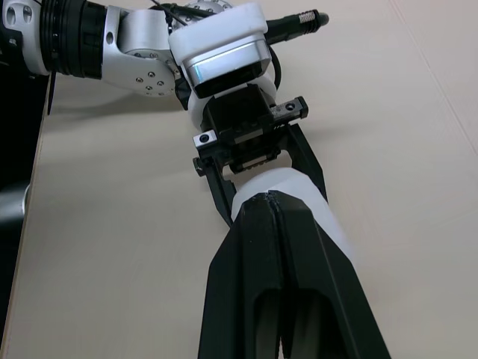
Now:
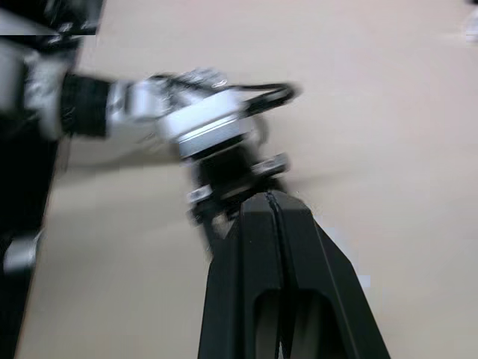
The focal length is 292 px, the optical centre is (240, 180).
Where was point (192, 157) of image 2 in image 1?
[202, 90]
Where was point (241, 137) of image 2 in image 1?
[260, 67]
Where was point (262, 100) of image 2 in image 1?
[286, 23]
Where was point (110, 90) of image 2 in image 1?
[103, 19]
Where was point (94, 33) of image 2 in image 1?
out of view
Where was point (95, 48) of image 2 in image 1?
out of view
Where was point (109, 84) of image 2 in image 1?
[102, 12]
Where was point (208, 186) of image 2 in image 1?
[217, 129]
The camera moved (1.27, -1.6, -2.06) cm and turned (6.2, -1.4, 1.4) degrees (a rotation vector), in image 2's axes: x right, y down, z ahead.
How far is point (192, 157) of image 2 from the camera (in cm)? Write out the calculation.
In image 1: (202, 90)
Lens distortion: small
Corrected for the turn = (202, 90) rotated by (-6.2, 1.4, -1.4) degrees = (208, 125)
Parallax in y = 125 - 157 = -32 px
Pixels from centre = 125 - 180 = -55 px
Depth = (focal length * move down - pixels from centre * move ahead) / parallax = (292 * (-1.6) - (-55) * (-2.06)) / (-32) = (-467.2 - 113.3) / (-32) = -580.5 / (-32) = 18.1 cm
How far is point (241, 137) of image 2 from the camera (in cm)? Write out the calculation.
In image 1: (260, 67)
Lens distortion: small
Corrected for the turn = (260, 67) rotated by (-6.2, 1.4, -1.4) degrees = (264, 101)
Parallax in y = 101 - 137 = -36 px
Pixels from centre = 101 - 180 = -79 px
Depth = (focal length * move down - pixels from centre * move ahead) / parallax = (292 * (-1.6) - (-79) * (-2.06)) / (-36) = (-467.2 - 162.74) / (-36) = -629.94 / (-36) = 17.5 cm
